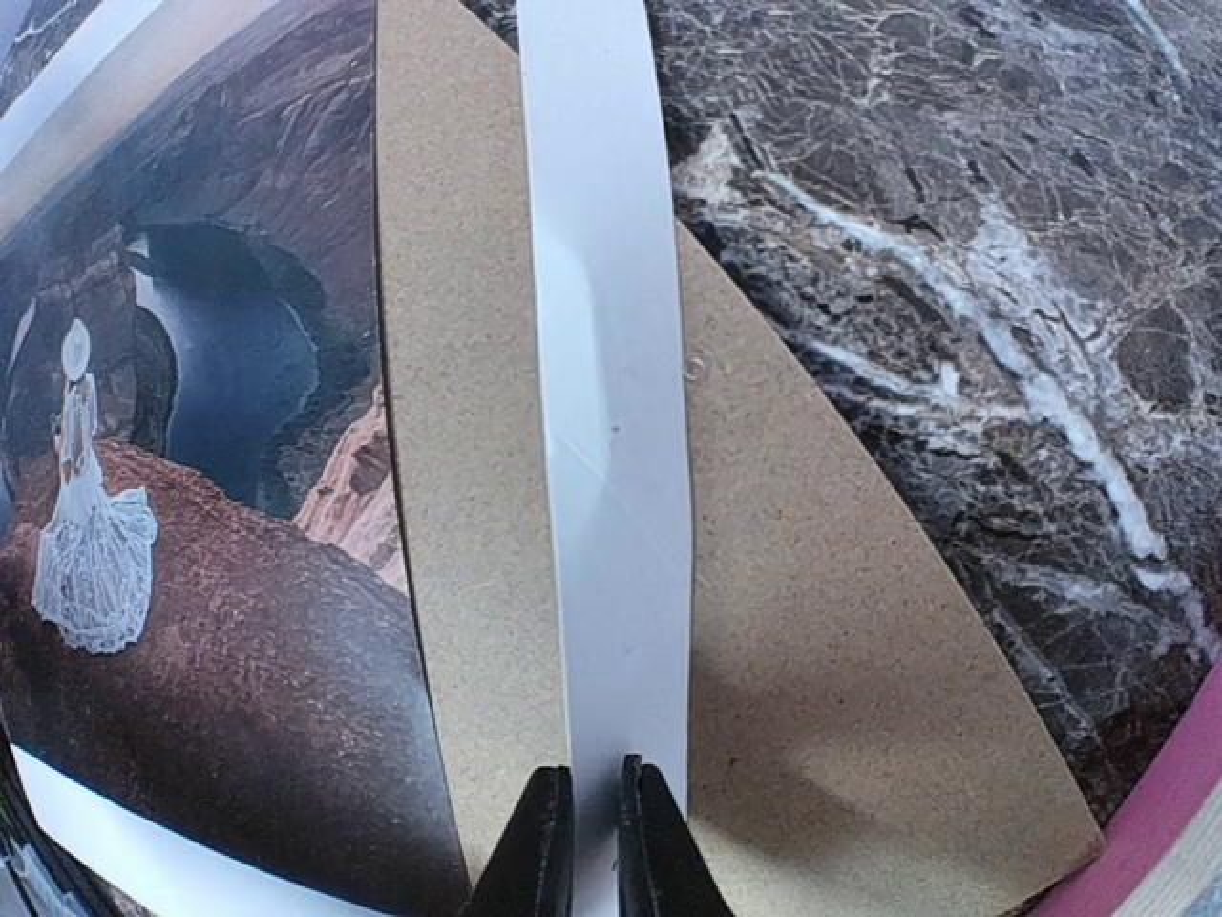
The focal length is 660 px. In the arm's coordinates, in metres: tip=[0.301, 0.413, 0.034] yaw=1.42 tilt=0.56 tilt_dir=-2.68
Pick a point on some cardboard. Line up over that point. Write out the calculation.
Cardboard: at (881, 774)
Spot straight below the gripper: (615, 768)
Error right in the picture ≈ 0.044 m
Error up in the picture ≈ 0.001 m
Picture right, in the arm's axes = (cos(yaw), sin(yaw)) = (cos(1.42), sin(1.42)) = (0.150, 0.989)
Picture up, in the arm's axes = (-sin(yaw), cos(yaw)) = (-0.989, 0.150)
Move = error right × picture right + error up × picture up = 0.044 × (0.150, 0.989) + 0.001 × (-0.989, 0.150) = (0.006, 0.044) m
New position = tip + move = (0.301, 0.413) + (0.006, 0.044) = (0.307, 0.457) m
Distance to move = √(0.006² + 0.044²) = 0.044 m
Lined up already (within 0.02 m)? 0.044 ≥ 0.02, so no
